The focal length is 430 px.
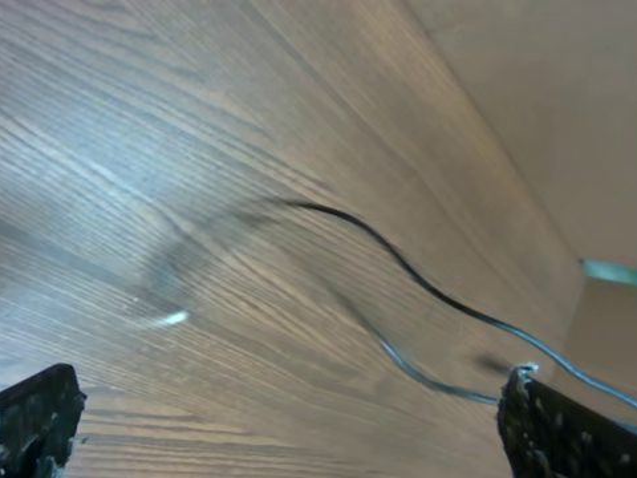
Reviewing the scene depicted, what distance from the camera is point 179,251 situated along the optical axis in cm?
39.5

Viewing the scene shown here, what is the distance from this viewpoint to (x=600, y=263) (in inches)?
37.36

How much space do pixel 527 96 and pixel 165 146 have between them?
492 millimetres

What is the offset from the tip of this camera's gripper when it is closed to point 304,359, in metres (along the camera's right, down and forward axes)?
(-0.011, 0.107, 0.412)

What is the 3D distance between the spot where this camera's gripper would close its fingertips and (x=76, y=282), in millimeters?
314

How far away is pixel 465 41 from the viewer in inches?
22.12

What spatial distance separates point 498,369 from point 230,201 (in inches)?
24.78

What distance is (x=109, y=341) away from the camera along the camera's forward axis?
365mm

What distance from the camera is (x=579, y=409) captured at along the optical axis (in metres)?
0.077

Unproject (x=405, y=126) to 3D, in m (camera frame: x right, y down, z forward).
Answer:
(0.112, -0.146, 0.569)

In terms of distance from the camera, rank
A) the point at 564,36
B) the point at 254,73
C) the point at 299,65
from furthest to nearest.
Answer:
the point at 564,36
the point at 299,65
the point at 254,73

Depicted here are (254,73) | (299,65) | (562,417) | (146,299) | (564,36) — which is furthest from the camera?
(564,36)

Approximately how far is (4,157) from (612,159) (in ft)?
2.431

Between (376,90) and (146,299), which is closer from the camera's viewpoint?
(146,299)

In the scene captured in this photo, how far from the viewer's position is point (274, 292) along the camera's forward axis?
1.536ft

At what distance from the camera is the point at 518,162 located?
0.746 metres

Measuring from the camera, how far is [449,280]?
0.671m

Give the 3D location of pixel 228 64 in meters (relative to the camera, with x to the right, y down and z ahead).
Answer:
(-0.085, -0.166, 0.404)

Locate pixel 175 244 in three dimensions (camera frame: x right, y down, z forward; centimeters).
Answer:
(-13.2, 0.5, 39.2)

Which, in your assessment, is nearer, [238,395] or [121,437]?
[121,437]

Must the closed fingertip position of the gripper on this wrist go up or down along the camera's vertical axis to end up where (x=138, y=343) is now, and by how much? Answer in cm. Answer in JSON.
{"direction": "down", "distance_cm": 6.0}

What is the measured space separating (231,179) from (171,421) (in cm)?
24.3

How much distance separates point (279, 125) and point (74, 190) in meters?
0.207

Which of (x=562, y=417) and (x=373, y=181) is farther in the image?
(x=373, y=181)

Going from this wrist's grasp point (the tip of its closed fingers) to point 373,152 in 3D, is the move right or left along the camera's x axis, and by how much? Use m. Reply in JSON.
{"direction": "right", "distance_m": 0.073}

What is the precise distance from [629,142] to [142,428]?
2.265 ft

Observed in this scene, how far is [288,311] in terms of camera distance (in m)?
0.484
